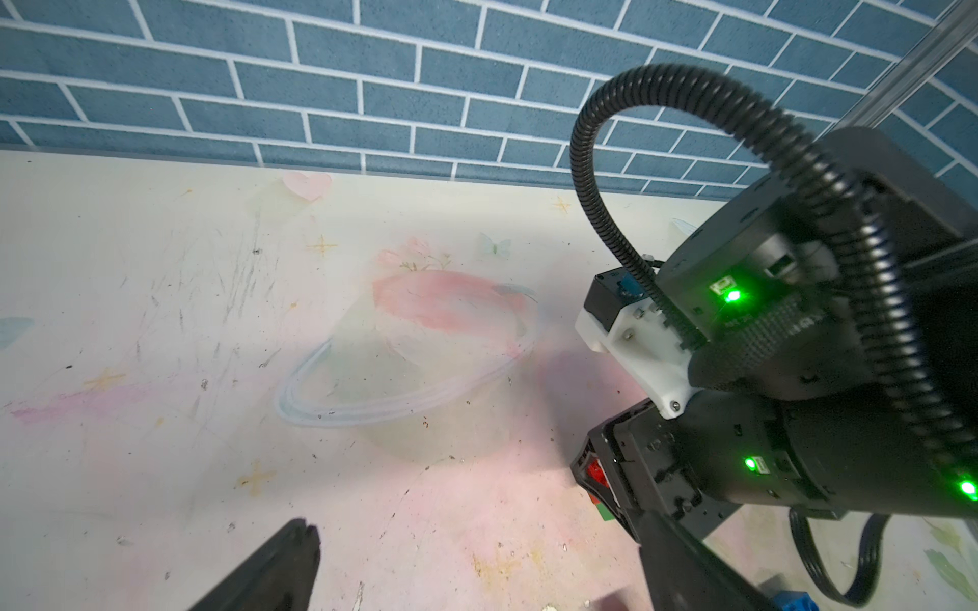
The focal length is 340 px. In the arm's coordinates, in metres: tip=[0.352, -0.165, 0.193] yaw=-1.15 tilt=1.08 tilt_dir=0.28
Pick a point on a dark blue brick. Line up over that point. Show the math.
Dark blue brick: pixel (334, 49)
Where the gripper would land: (414, 554)
Gap right in the picture ≈ -0.128 m
Gap up in the picture ≈ 0.397 m
Picture right, in the arm's axes = (cos(yaw), sin(yaw)) = (cos(-1.15), sin(-1.15)) = (0.408, -0.913)
Picture up, in the arm's axes = (-sin(yaw), cos(yaw)) = (0.913, 0.408)
Move = gap right * picture right + gap up * picture up = -0.128 * (0.408, -0.913) + 0.397 * (0.913, 0.408) = (0.310, 0.279) m
Goal = tip + move = (0.352, -0.165) + (0.310, 0.279) = (0.662, 0.114) m
Distance to move = sqrt(0.310^2 + 0.279^2) = 0.417 m
Already lined up (within 0.02 m)? 0.417 >= 0.02, so no
